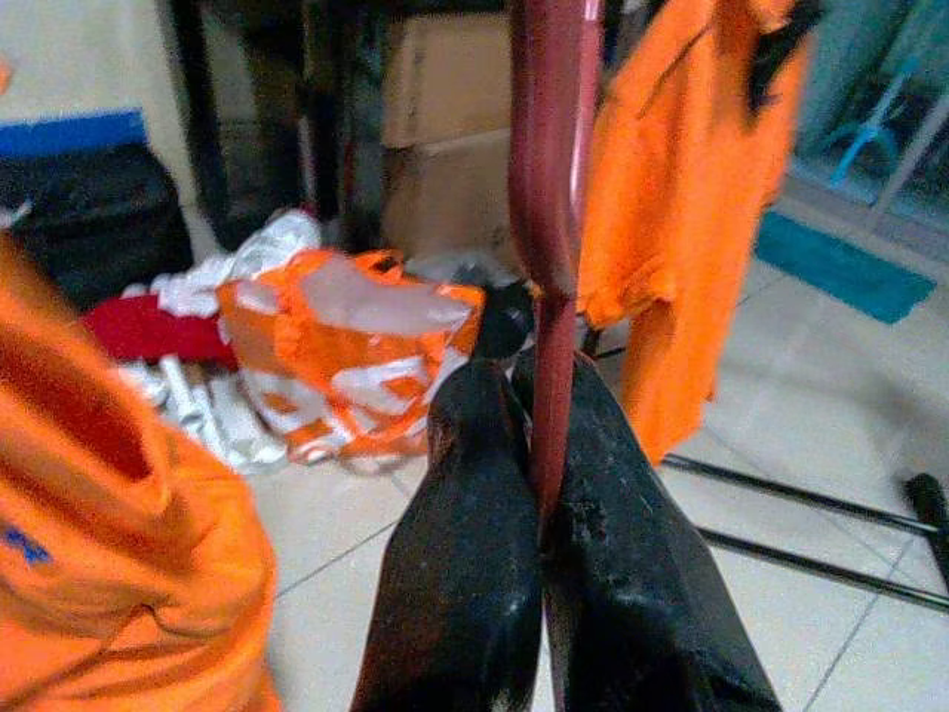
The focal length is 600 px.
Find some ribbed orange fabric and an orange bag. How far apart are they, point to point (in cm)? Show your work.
Ribbed orange fabric: pixel (687, 166), depth ≈ 56.0 cm
Orange bag: pixel (347, 344), depth ≈ 79.5 cm
Offset across the image ≈ 40.2 cm
Depth offset = 79.5 - 56.0 = 23.5 cm
Distance = √(offset across the image² + depth offset²) = √(40.2² + 23.5²) = 46.6 cm
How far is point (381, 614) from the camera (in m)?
0.06
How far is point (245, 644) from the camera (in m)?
0.37
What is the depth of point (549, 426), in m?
0.06
